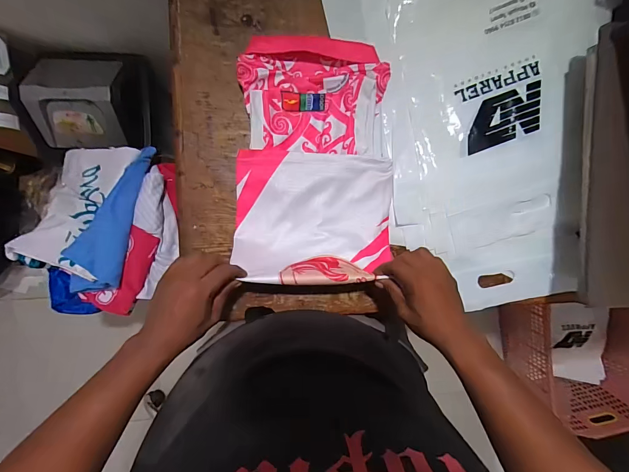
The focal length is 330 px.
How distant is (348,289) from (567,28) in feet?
1.819

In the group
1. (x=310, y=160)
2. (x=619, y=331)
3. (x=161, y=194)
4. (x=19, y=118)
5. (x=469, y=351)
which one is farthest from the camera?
(x=619, y=331)

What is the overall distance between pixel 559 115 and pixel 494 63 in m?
0.139

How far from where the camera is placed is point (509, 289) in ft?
1.979

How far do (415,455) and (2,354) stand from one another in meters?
1.704

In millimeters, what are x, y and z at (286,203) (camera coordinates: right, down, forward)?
(-46, -54, 546)

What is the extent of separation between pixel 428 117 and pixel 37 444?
0.653 m

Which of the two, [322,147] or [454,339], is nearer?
[454,339]

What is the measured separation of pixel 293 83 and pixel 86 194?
476 mm

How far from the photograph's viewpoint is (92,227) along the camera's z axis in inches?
26.10

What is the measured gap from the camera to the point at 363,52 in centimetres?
55.5

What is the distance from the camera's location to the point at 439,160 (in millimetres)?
571

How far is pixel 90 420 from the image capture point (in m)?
0.328

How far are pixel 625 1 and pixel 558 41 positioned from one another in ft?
0.477

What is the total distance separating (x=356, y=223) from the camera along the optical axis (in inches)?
21.82

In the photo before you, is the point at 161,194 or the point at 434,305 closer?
the point at 434,305

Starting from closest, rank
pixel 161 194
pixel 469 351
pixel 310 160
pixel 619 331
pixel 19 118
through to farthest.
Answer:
pixel 469 351 → pixel 310 160 → pixel 161 194 → pixel 19 118 → pixel 619 331

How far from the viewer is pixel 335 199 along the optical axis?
0.549m

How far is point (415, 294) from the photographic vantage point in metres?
0.425

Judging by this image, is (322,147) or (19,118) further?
(19,118)

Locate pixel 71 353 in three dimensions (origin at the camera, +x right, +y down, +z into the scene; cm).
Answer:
(-105.2, 50.6, 143.3)

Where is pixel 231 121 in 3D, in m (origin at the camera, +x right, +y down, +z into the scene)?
(-0.138, -0.189, 0.550)

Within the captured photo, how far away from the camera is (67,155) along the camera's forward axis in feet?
2.462
